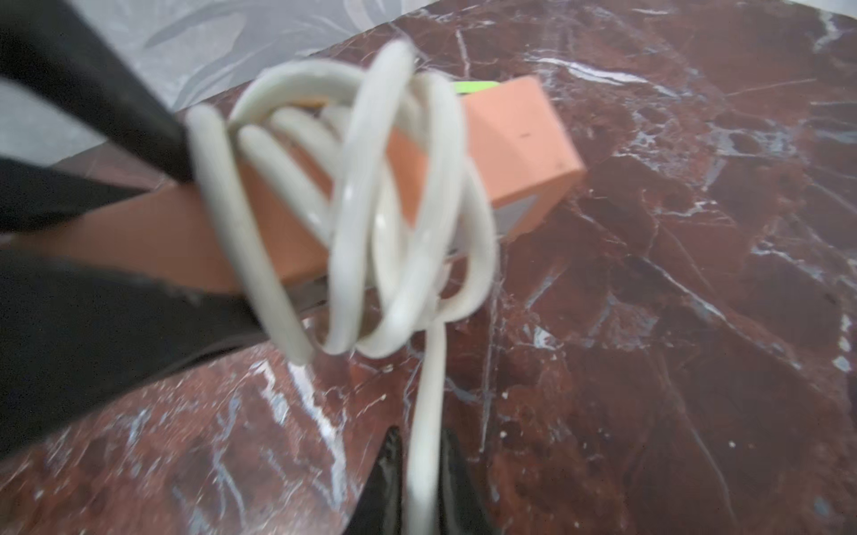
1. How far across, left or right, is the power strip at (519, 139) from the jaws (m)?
To line the gripper up with the power strip at (519, 139), it needs to move 0.027 meters to the right.
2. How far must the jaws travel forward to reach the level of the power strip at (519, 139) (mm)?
In the pointing direction, the distance still to close between the jaws and the power strip at (519, 139) is 27 millimeters.
